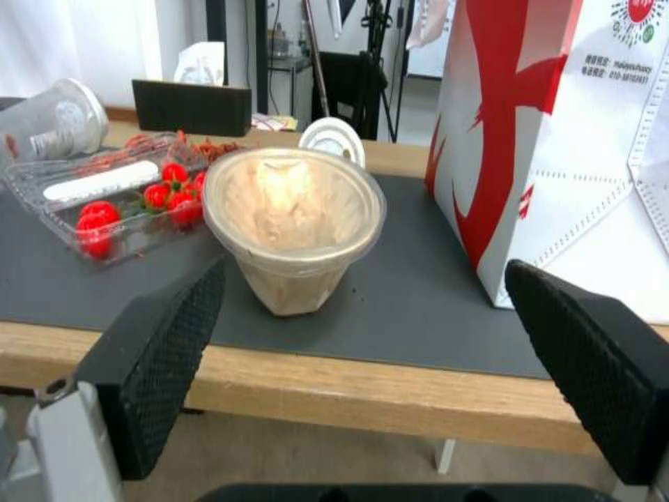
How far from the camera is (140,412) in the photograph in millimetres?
73

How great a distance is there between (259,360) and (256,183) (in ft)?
0.461

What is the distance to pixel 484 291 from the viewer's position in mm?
339

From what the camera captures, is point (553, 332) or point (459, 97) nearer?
point (553, 332)

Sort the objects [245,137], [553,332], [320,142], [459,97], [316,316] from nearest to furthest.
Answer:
[553,332]
[316,316]
[459,97]
[320,142]
[245,137]

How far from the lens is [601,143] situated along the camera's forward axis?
26.4cm

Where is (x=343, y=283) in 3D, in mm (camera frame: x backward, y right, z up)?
(-334, 6, -24)

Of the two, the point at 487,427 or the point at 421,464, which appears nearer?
the point at 487,427

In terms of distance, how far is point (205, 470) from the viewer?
40.91 inches

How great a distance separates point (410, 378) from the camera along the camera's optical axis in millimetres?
251

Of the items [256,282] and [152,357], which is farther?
[256,282]

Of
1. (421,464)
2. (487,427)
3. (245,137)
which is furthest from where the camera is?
(421,464)

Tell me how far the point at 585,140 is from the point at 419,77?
98.26 inches

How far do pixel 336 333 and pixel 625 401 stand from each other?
0.714 feet

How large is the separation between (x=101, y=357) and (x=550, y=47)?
306mm

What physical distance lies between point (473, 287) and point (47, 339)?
1.222 ft

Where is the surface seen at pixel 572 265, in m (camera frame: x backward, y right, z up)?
(-0.298, 0.209, -0.009)

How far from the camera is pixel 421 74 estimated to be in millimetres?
2513

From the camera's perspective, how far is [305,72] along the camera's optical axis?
8.292 ft

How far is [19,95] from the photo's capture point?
2.745 ft

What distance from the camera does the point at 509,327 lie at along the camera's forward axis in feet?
0.979

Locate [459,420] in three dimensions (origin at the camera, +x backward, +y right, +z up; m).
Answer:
(-0.242, 0.088, -0.091)

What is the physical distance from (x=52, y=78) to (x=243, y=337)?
920 mm
